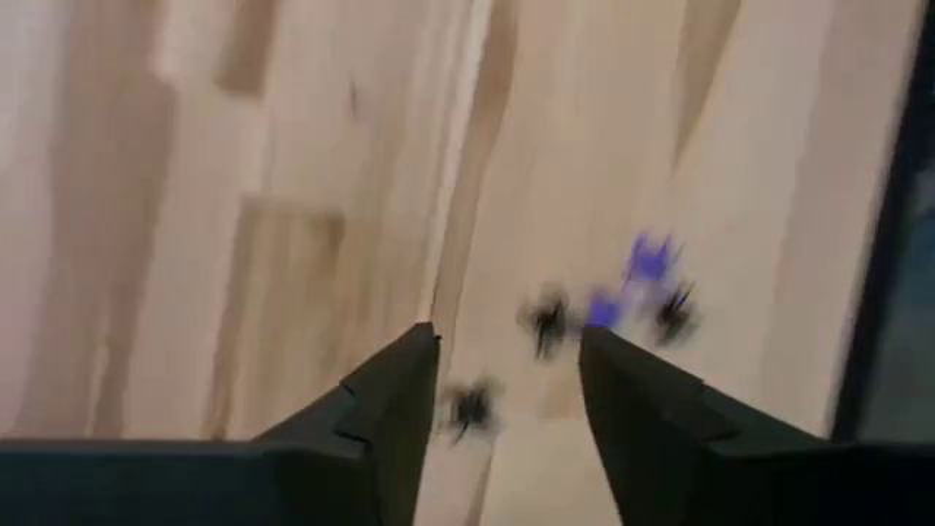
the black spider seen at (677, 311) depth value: 23.7 cm
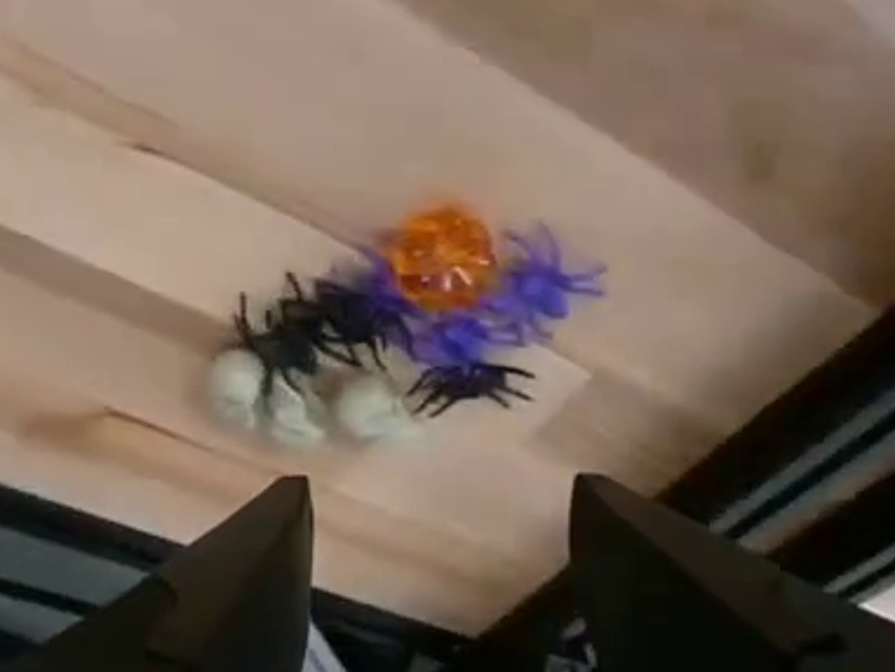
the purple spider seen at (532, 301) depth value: 18.2 cm
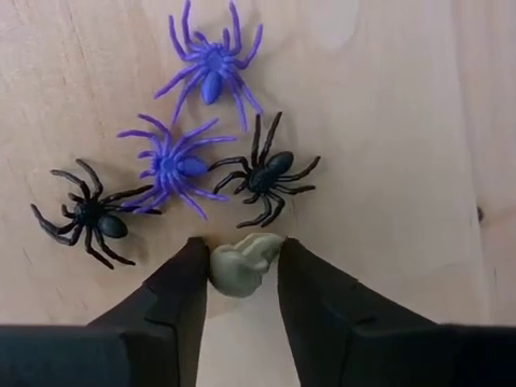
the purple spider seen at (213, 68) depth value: 9.1 cm
